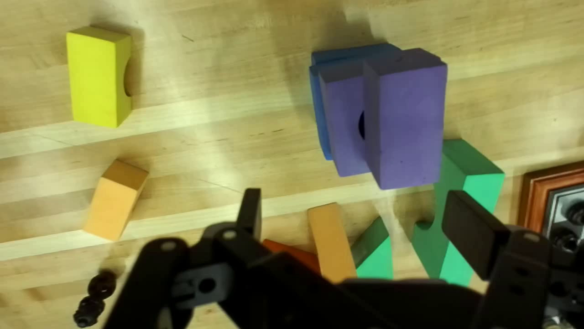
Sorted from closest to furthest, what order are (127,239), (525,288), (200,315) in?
(525,288), (127,239), (200,315)

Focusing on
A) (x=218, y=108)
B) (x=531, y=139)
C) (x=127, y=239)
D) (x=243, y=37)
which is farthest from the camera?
(x=127, y=239)

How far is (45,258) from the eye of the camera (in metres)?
0.418

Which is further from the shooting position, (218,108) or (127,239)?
(127,239)

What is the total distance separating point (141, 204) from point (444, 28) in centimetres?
36.5

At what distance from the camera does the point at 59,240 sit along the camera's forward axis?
40.5 cm

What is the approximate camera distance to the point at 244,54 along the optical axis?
0.309 meters

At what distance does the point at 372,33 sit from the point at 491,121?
16.5 centimetres

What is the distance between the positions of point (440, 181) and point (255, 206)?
271 mm

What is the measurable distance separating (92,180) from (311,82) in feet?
0.869

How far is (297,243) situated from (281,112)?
0.177m

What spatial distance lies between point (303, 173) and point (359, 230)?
11.2cm

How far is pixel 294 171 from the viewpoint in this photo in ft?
1.225

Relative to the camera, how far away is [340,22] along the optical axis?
300 millimetres

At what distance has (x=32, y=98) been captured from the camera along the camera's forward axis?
0.318 meters

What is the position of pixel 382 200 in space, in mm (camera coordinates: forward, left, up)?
(400, -108, -43)

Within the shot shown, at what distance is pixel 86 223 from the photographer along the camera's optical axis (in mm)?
348

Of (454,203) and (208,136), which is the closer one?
(454,203)

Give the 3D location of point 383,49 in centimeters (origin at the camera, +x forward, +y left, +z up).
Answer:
(29.7, -8.1, 10.2)

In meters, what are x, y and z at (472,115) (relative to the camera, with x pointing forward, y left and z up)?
(0.353, -0.190, 0.052)

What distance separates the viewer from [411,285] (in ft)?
0.307

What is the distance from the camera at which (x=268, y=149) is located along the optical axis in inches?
14.11

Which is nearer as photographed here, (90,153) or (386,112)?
(386,112)
